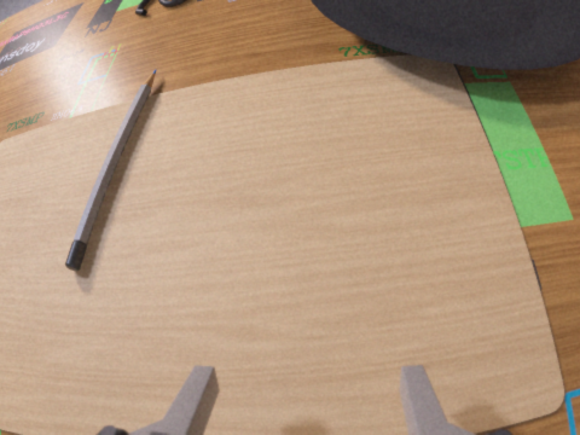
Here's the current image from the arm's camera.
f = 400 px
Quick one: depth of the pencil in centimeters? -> 19.5 cm
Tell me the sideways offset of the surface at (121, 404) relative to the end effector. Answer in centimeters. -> 8.1 cm to the left
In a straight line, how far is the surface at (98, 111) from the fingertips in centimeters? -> 22.6 cm
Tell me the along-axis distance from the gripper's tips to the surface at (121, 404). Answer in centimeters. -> 1.2 cm
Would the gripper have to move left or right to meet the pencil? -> left
